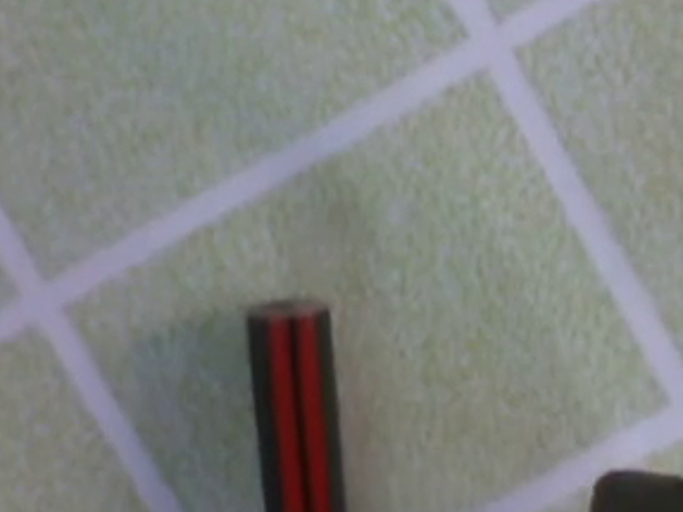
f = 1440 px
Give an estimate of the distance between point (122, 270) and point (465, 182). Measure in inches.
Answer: Approximately 1.3in
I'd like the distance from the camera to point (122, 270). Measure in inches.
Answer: Approximately 5.2in
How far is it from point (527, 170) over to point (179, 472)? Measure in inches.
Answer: Approximately 1.7in
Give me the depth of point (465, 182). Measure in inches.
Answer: Approximately 5.3in
